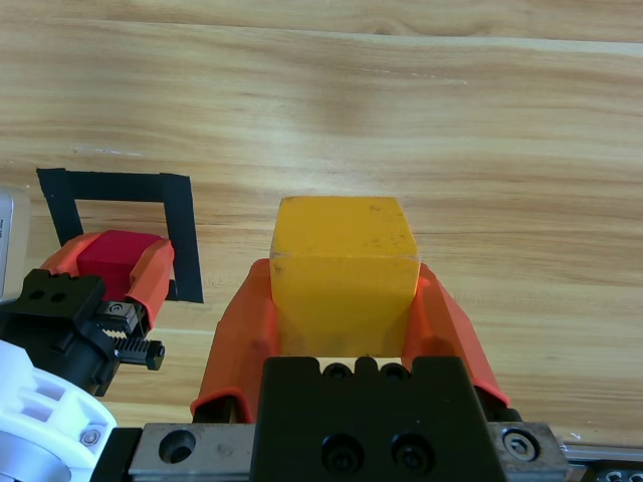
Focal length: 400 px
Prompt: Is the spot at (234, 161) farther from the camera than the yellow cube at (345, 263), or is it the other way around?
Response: The spot at (234, 161)

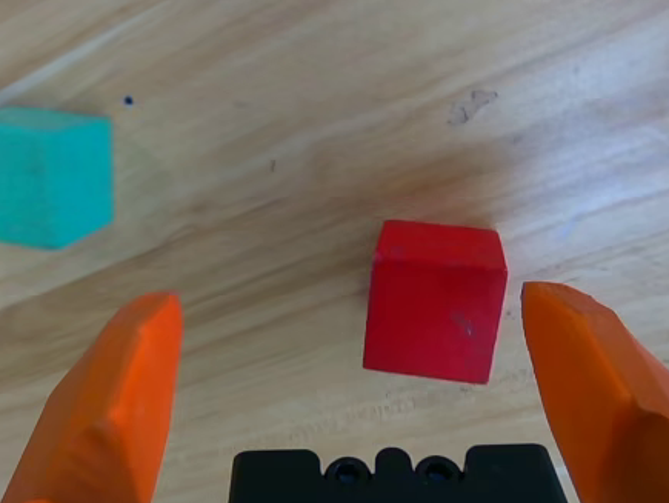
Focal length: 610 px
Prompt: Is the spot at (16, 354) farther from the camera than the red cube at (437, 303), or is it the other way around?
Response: The spot at (16, 354)

